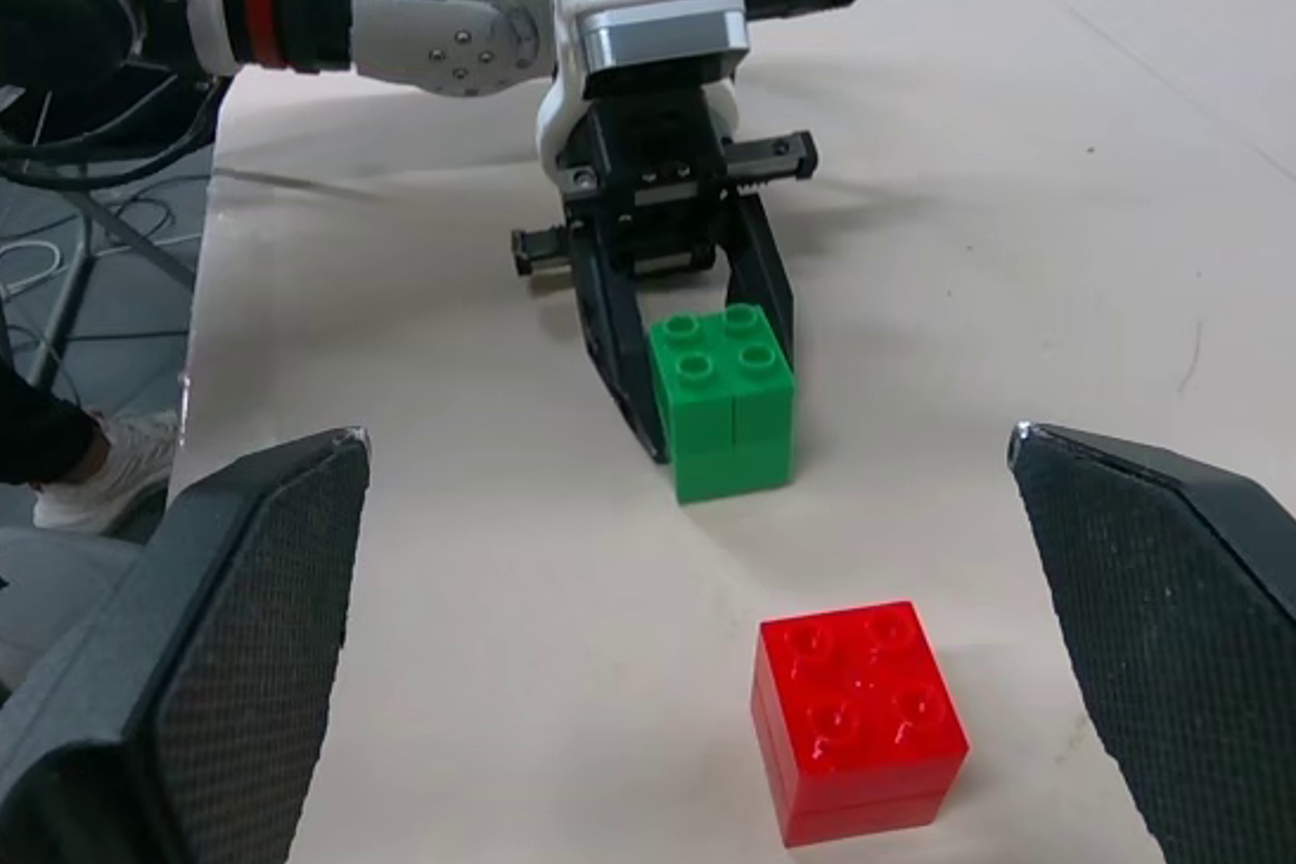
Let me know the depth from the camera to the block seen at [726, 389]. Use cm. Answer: Estimated at 21.9 cm.
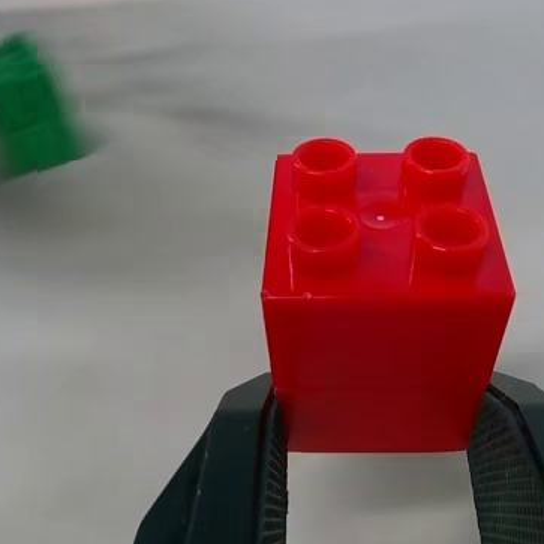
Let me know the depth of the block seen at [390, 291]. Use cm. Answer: Estimated at 7.3 cm.
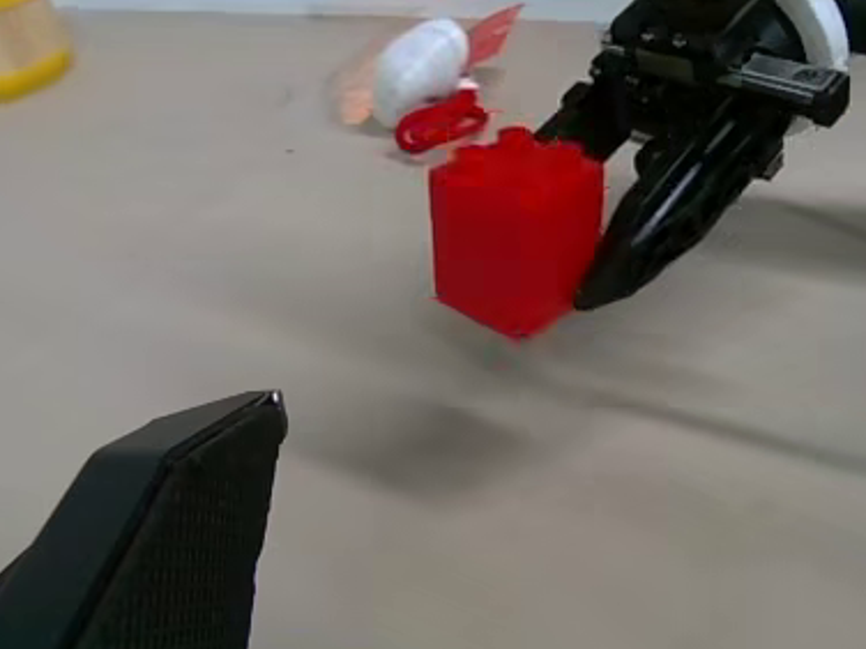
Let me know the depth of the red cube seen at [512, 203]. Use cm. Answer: Estimated at 21.2 cm.
